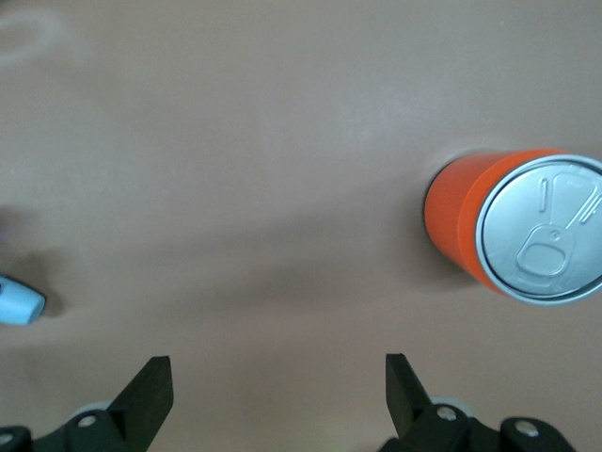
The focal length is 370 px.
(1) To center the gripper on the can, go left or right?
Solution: right
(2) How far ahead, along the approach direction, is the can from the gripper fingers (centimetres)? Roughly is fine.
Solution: 23 centimeters
